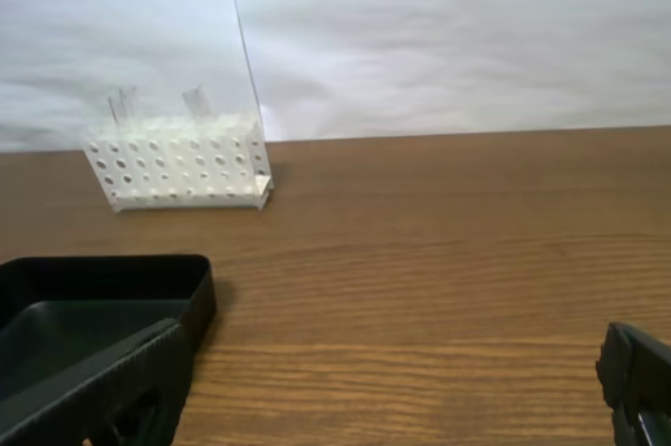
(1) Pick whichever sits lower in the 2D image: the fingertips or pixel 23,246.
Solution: the fingertips
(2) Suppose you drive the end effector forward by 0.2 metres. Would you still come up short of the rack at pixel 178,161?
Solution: yep
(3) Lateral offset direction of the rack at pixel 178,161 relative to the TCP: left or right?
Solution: left
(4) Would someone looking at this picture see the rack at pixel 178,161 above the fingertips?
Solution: yep
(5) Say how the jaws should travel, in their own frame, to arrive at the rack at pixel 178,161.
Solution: 0.238 metres left, 0.089 metres down, 0.350 metres forward
